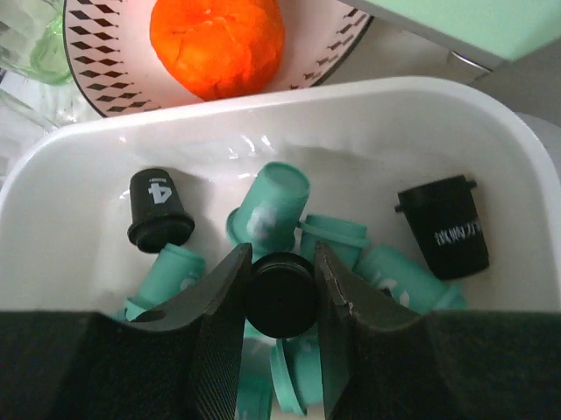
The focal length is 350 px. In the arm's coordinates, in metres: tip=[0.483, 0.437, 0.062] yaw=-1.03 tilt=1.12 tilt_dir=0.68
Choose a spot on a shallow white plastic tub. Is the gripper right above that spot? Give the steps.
Shallow white plastic tub: pixel (366, 140)
Where the gripper would land: (270, 253)
Error right in the picture ≈ 0.042 m
Error up in the picture ≈ 0.055 m
Picture right, in the arm's axes = (cos(yaw), sin(yaw)) = (cos(-1.03), sin(-1.03)) = (0.515, -0.857)
Picture up, in the arm's axes = (-sin(yaw), cos(yaw)) = (0.857, 0.515)
Move = error right × picture right + error up × picture up = 0.042 × (0.515, -0.857) + 0.055 × (0.857, 0.515) = (0.069, -0.008) m
Goal = tip + move = (0.483, 0.437) + (0.069, -0.008) = (0.552, 0.429) m
Distance to move = √(0.069² + (-0.008)²) = 0.069 m
Lined up (within 0.02 m)? 0.069 ≥ 0.02, so no
